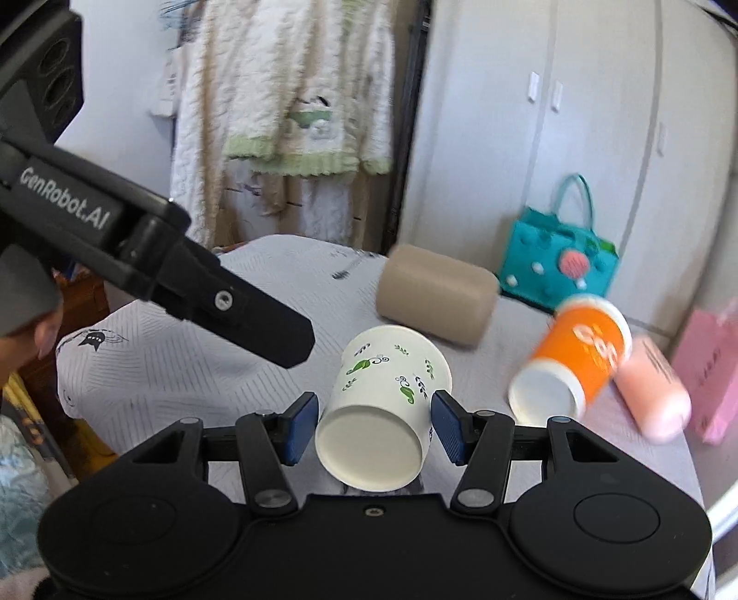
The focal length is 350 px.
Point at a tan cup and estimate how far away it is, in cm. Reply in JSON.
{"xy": [437, 294], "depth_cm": 29.1}
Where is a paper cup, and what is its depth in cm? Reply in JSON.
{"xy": [375, 432], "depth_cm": 12.5}
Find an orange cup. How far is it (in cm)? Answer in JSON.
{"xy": [588, 342], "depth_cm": 23.2}
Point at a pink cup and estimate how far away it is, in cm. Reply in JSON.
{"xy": [654, 394], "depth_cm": 22.0}
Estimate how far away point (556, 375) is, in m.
0.208
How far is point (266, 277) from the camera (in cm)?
37.9
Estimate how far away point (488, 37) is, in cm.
66.7
